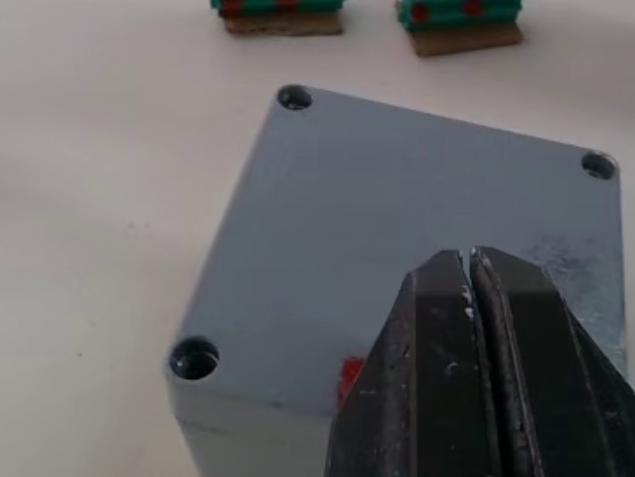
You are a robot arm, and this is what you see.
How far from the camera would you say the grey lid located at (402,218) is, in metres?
0.129

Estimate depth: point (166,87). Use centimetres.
22.2

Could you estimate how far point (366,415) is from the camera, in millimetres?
67

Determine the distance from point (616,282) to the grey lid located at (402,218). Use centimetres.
4.2

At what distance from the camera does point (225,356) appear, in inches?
4.4

